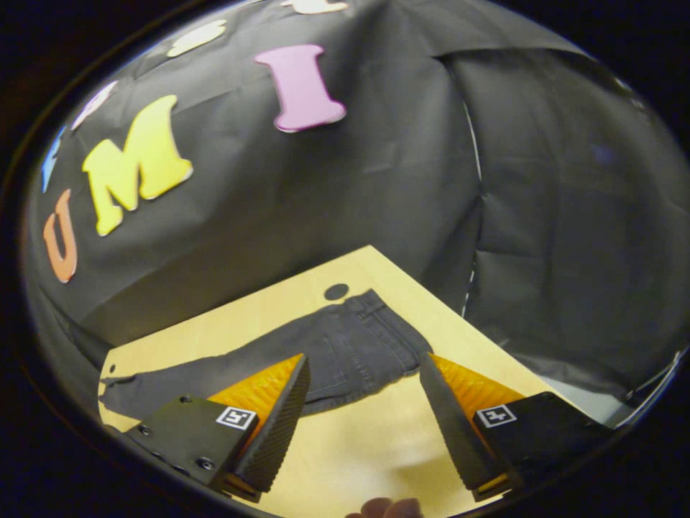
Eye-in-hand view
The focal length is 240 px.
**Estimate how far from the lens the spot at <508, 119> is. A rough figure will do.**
roughly 396 mm

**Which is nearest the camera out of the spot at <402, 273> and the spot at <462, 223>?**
the spot at <402, 273>

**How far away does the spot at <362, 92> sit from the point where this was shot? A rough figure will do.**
roughly 390 mm

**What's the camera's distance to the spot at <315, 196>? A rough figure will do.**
roughly 502 mm

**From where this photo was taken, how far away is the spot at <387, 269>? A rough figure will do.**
roughly 469 mm

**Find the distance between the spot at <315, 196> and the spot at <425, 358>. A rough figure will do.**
roughly 457 mm

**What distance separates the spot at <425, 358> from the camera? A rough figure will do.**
roughly 128 mm

